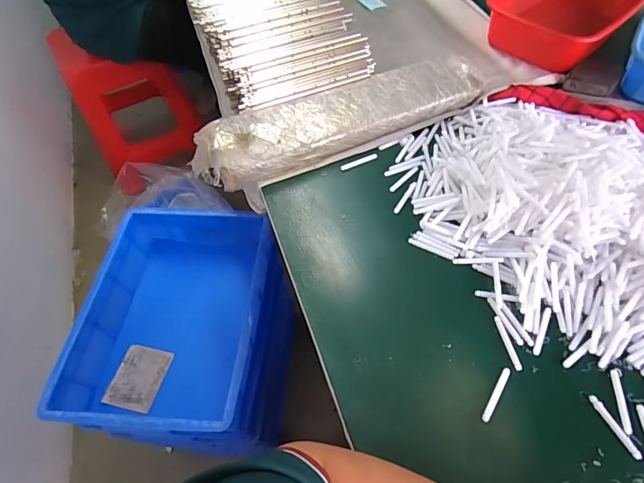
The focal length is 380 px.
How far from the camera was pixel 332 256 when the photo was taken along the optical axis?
0.480 m

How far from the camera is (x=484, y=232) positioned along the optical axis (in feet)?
1.526

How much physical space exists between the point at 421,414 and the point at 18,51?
1.547m

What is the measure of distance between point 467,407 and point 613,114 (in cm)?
49.5

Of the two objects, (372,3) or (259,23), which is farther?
(372,3)

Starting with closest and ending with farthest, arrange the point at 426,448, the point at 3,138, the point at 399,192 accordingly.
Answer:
the point at 426,448 → the point at 399,192 → the point at 3,138

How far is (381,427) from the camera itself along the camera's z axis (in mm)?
368

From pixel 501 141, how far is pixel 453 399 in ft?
1.147

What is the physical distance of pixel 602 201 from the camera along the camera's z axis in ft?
1.412

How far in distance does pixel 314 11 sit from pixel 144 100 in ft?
2.893

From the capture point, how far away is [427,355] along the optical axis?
40.4 centimetres

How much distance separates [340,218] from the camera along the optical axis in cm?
50.8

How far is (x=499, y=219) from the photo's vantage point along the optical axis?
0.448 metres

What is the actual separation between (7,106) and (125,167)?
0.357 metres

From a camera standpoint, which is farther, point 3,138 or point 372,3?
point 3,138

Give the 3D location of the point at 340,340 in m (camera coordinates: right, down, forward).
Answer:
(0.021, 0.109, 0.418)

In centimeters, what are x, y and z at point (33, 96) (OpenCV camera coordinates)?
(-96.1, -48.8, 132.4)

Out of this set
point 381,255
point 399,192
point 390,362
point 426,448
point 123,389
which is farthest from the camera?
point 123,389

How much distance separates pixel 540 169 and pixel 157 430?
652 millimetres

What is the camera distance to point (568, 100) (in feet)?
1.872

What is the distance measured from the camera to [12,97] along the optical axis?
1233 mm

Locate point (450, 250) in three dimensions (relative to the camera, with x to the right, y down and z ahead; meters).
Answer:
(0.161, 0.011, 0.466)

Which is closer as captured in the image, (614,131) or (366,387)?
(366,387)
